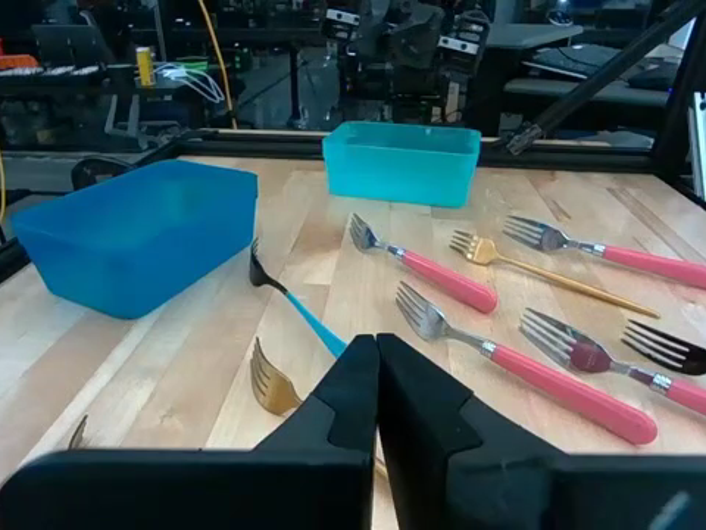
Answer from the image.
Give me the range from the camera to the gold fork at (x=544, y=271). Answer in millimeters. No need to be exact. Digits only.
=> 437
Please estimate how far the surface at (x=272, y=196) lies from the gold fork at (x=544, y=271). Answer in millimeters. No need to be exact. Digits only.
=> 331
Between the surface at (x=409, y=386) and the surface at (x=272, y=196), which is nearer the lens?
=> surface at (x=409, y=386)
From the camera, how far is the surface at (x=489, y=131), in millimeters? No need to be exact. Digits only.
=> 1035
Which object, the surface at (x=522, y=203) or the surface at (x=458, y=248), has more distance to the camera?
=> surface at (x=522, y=203)
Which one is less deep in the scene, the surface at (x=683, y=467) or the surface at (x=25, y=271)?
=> surface at (x=683, y=467)
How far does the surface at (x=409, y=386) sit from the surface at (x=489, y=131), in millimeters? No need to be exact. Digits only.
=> 1043
